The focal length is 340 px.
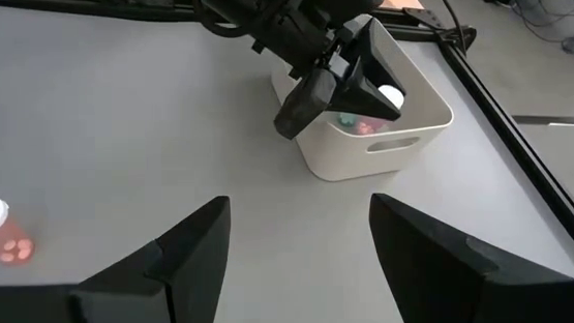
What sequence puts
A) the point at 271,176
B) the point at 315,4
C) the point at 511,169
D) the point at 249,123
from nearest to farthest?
the point at 315,4 < the point at 271,176 < the point at 249,123 < the point at 511,169

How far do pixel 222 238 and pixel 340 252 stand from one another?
23.1 centimetres

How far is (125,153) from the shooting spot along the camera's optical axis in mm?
319

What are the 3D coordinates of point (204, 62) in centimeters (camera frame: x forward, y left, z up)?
(42.2, 10.6, 12.6)

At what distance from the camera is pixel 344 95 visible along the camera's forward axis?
288 millimetres

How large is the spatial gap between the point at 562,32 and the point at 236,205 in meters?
3.37

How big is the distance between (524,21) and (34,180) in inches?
135.83

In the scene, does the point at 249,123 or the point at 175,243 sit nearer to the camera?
the point at 175,243

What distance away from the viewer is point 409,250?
0.08m

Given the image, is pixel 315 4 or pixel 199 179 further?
pixel 199 179

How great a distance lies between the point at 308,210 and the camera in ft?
1.07

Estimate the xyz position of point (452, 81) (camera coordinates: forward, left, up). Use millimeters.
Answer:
(514, -251, 122)

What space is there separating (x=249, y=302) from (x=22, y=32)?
41.7 centimetres

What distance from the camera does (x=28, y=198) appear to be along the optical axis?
0.27m

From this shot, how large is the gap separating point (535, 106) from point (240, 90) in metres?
2.22

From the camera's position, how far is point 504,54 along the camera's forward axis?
2313 mm

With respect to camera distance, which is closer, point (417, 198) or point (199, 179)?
point (199, 179)

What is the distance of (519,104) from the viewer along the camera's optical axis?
6.515 ft

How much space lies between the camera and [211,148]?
0.34 metres

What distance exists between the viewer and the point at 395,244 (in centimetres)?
9.0

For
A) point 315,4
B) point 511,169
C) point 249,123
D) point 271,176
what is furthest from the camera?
point 511,169

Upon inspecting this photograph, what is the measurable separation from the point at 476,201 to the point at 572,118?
7.277 ft

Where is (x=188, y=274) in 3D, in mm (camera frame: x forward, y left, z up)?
(67, 20, -23)
